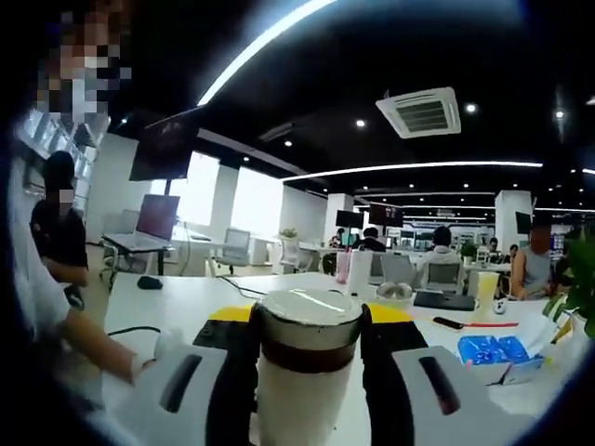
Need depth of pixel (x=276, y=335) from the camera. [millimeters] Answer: about 83 millimeters
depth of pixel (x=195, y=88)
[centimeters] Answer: about 224.6 centimeters
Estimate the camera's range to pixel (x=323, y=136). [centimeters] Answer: about 365.8 centimeters
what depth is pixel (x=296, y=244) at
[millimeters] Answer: about 3679 millimeters
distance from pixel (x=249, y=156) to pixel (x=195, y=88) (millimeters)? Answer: about 2788 millimeters
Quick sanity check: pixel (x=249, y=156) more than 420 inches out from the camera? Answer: no
